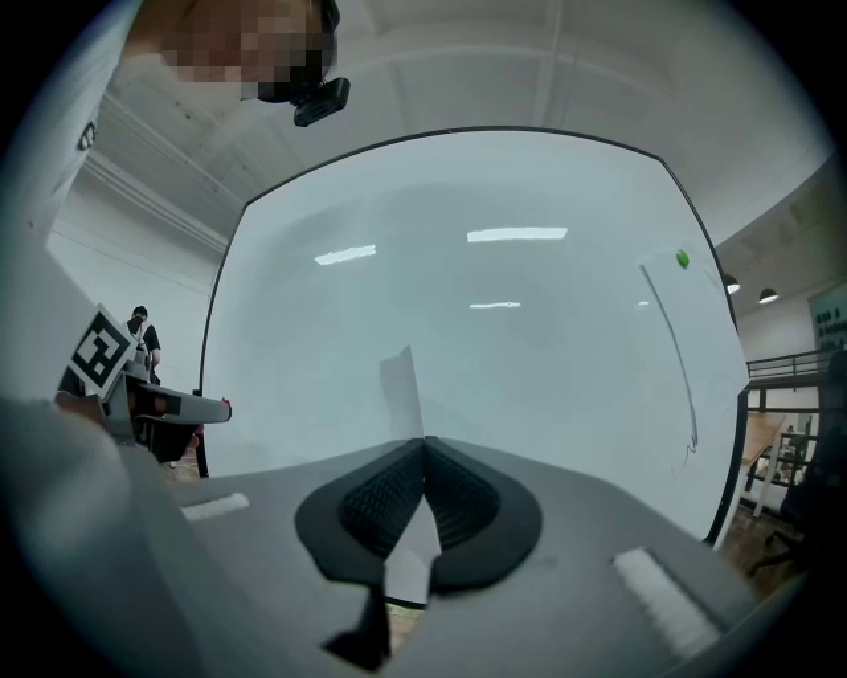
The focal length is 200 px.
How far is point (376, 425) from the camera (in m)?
0.229
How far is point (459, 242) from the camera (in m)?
0.249
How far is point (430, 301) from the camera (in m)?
0.242
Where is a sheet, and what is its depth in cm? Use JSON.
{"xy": [401, 387], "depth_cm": 23.1}
